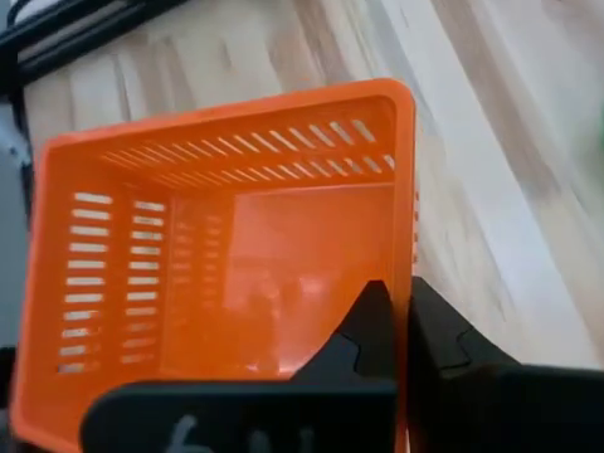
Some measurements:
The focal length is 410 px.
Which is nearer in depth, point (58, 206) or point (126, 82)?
point (58, 206)
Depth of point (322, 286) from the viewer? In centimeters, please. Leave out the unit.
17.3
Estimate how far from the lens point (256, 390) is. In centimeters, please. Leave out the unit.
3.4
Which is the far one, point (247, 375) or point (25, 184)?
point (25, 184)
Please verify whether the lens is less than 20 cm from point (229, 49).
No.
